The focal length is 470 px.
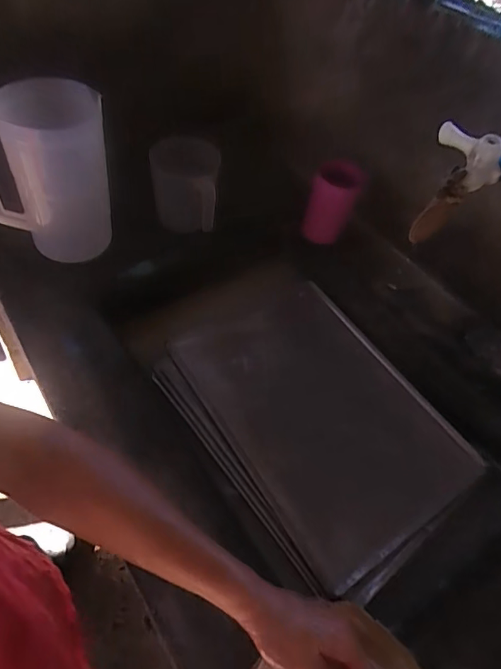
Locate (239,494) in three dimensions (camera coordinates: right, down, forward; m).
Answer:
(-0.016, 0.231, 0.697)

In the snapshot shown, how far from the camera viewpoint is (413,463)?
0.725m

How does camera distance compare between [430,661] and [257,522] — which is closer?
[430,661]

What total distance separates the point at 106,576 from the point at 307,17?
1277mm

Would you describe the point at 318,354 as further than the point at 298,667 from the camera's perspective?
Yes

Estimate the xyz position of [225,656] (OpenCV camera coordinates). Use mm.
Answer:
(-26, 335, 511)

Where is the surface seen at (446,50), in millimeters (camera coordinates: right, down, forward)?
(303, -441, 713)

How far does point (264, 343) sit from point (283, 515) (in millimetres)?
285

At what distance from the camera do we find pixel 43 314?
0.769 metres

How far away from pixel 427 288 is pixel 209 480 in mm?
512

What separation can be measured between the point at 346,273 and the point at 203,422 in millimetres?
405

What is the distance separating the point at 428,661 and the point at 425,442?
286 millimetres

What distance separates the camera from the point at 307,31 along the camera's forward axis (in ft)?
2.681

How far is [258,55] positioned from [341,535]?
86.1cm

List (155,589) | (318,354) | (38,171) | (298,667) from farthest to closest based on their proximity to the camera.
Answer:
(318,354) → (38,171) → (155,589) → (298,667)

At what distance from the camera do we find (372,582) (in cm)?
64.2

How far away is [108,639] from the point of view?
44.20 inches

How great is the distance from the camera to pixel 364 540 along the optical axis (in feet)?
2.201

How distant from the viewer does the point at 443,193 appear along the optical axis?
0.503 metres

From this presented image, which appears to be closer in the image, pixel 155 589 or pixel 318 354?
pixel 155 589

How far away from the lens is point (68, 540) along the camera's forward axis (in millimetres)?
1185

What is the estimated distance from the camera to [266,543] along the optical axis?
664mm

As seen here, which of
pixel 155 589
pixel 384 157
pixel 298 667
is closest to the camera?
pixel 298 667
